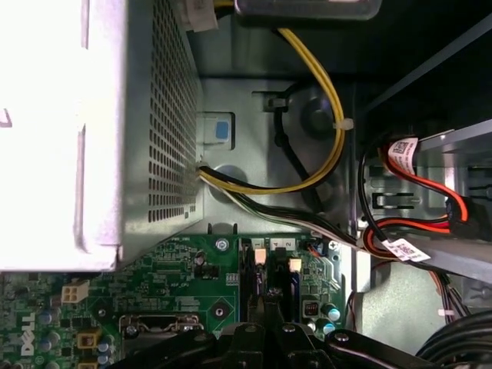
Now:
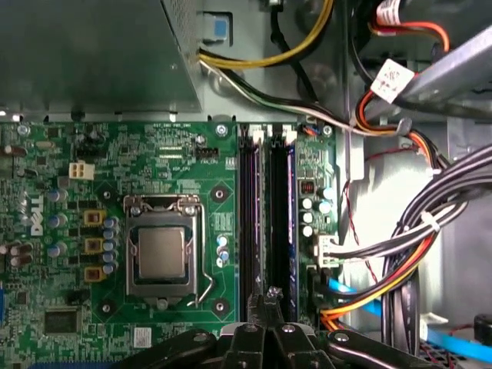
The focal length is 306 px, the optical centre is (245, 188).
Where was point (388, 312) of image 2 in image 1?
out of view
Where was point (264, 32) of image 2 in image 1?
[268, 133]
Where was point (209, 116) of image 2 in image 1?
[209, 225]
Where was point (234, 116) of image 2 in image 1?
[235, 224]
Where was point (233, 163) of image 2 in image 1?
[234, 279]
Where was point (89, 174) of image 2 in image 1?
[83, 293]
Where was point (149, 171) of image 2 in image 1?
[146, 288]
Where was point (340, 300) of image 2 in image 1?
out of view
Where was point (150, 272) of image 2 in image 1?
out of view
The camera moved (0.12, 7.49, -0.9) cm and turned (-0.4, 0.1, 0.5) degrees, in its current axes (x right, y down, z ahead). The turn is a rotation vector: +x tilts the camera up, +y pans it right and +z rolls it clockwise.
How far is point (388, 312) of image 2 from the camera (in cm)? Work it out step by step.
Match in image 1: out of view, so can't triangulate
Estimated depth ~ 16.2 cm
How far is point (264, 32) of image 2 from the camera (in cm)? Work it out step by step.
Match in image 1: (268, 133)
Lens distortion: small
Corrected for the turn = (268, 133) rotated by (0.4, -0.1, -0.5) degrees = (267, 131)
Parallax in y = 131 - 32 = 99 px
Pixels from centre = 131 - 188 = -57 px
Depth = (focal length * move down - pixels from centre * move ahead) / parallax = (306 * 7.49 - (-57) * (-0.9)) / 99 = (2291.94 - 51.3) / 99 = 2240.64 / 99 = 22.6 cm
